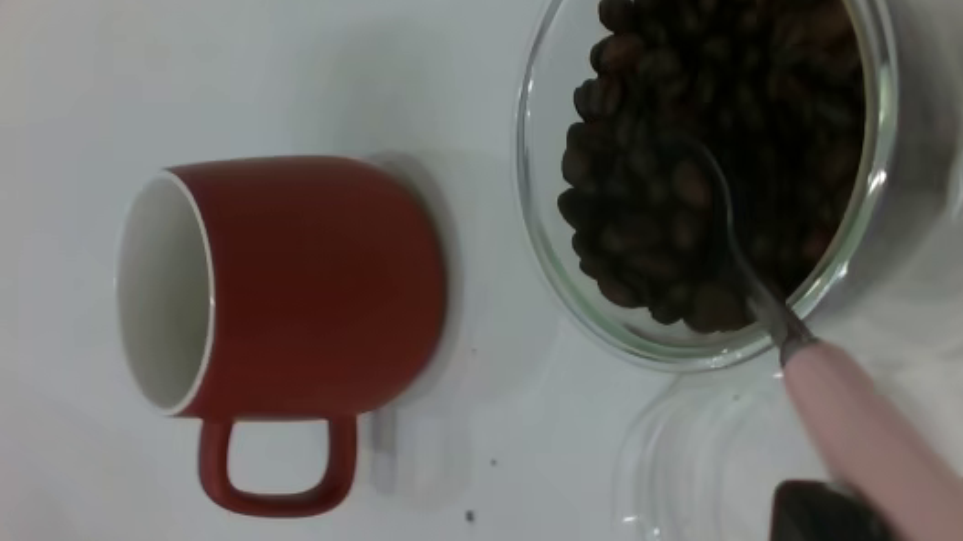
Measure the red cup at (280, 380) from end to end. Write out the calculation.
Actual span ≈ 12.4 cm
Opposite edges: (280, 158), (280, 516)
Span in pixels = 516 − 158 = 358 px
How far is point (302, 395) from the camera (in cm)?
36.3
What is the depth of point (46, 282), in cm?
72.0
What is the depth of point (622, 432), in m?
0.323
